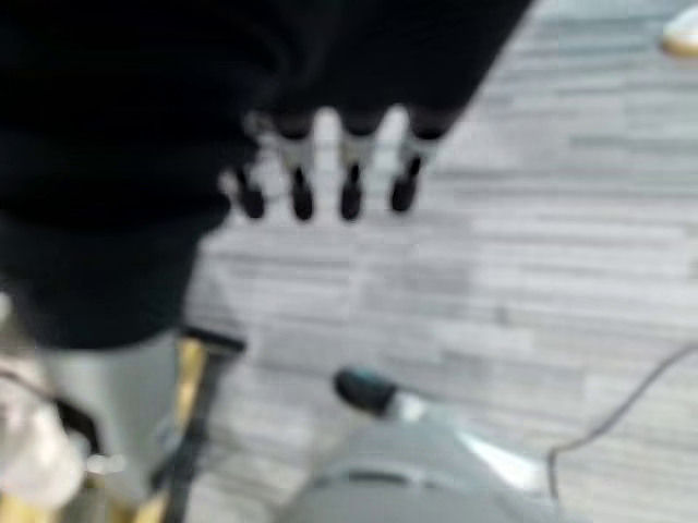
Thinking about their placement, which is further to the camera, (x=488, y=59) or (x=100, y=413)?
(x=100, y=413)

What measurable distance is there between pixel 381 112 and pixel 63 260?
105mm

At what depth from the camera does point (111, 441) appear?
19.9 cm

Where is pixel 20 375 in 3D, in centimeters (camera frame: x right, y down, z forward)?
(-25.1, 7.8, 27.2)

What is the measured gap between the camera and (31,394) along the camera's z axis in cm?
26.8

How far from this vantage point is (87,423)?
0.192m

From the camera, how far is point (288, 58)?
0.070 meters

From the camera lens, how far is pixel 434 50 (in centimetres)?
8.8

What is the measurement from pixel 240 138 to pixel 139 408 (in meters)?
0.164

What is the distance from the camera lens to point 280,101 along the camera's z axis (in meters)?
0.114

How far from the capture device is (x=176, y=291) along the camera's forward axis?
104 millimetres

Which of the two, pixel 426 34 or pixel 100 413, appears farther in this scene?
pixel 100 413

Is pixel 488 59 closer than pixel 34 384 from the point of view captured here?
Yes

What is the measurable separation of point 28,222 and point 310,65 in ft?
0.226

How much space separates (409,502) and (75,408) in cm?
18.8

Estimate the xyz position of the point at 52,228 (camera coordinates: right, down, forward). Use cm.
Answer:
(-5.7, -1.0, 6.9)

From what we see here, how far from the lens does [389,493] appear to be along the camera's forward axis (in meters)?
0.076
